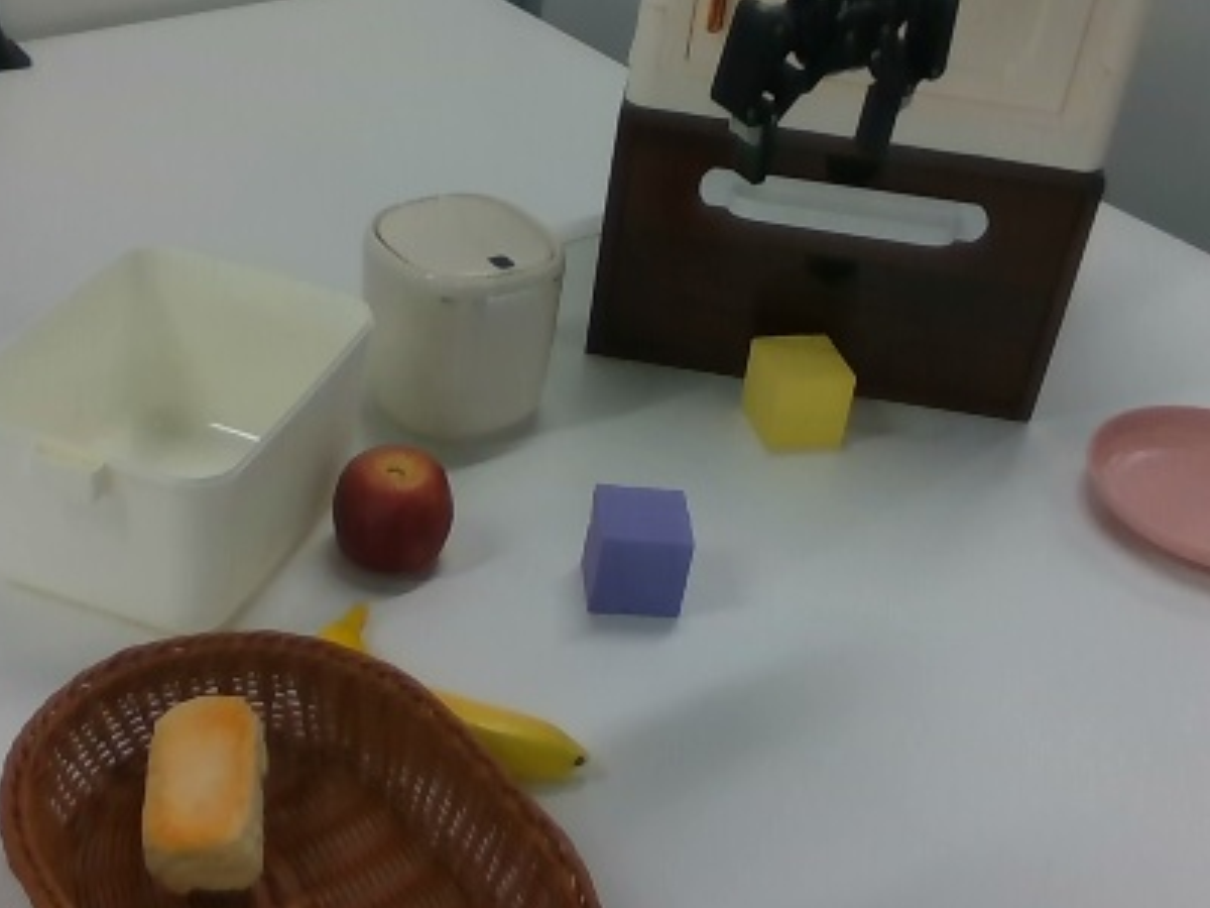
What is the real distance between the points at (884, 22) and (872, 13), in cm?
0.8
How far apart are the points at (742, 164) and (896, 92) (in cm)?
10.7
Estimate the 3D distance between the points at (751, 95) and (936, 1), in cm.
12.9
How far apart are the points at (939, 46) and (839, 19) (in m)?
0.086
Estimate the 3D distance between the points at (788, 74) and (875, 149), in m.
0.104
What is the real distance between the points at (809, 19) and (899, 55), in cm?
7.3
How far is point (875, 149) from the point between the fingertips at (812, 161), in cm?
4.3
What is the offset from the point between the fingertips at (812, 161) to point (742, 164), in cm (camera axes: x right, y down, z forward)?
-4.4, 0.7, -3.7
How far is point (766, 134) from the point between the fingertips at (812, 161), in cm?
6.0
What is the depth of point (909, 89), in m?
1.034
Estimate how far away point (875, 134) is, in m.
1.057
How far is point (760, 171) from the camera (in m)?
1.009
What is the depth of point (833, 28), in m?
0.974
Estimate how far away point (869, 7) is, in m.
0.980
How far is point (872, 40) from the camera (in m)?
0.996
